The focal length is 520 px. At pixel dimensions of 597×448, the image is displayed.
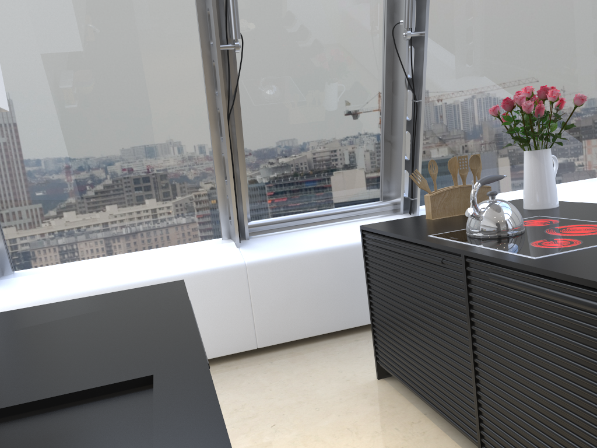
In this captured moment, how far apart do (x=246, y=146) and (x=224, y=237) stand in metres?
0.68

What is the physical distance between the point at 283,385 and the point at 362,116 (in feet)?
6.45

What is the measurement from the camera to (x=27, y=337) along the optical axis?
1417mm

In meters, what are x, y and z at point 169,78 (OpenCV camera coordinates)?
(-0.82, -0.92, 3.28)

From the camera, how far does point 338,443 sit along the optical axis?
2.26 meters

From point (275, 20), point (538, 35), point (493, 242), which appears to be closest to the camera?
point (493, 242)

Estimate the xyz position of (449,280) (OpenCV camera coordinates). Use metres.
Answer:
(0.57, 0.22, 1.96)

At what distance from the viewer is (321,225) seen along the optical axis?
12.7 feet

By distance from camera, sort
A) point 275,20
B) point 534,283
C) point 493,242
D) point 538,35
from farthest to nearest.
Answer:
point 538,35, point 275,20, point 493,242, point 534,283

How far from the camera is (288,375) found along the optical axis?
3028 millimetres

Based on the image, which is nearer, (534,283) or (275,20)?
(534,283)

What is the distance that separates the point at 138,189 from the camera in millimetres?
3476

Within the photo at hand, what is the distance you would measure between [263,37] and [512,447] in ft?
8.90

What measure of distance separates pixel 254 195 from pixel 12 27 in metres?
1.78

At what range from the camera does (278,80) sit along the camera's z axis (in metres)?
3.49

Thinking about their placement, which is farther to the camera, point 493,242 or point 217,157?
point 217,157

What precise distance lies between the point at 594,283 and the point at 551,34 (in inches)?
132

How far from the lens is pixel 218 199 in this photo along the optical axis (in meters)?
3.64

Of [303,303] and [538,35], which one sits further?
[538,35]

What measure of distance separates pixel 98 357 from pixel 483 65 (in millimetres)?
3602

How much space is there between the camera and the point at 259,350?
349cm

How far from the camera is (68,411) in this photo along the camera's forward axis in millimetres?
957

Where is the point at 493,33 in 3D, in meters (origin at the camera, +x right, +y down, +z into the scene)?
(1.44, -1.41, 3.82)
